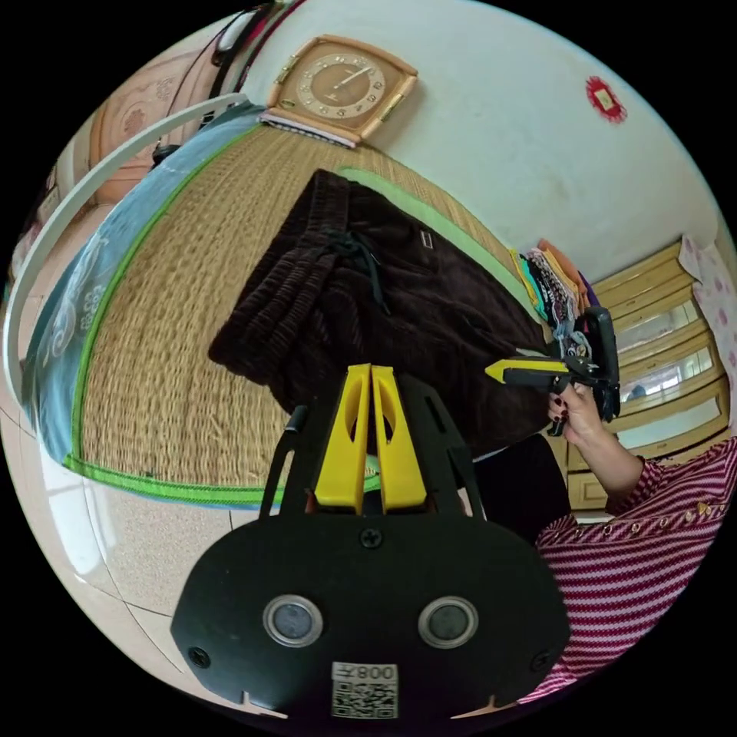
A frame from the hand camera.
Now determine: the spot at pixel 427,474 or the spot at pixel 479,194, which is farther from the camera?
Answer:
The spot at pixel 479,194.
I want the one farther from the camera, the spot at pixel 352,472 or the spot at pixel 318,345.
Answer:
The spot at pixel 318,345.
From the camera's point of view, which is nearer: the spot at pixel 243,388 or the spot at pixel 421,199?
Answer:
The spot at pixel 243,388.
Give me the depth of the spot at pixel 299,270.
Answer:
20.7 cm.
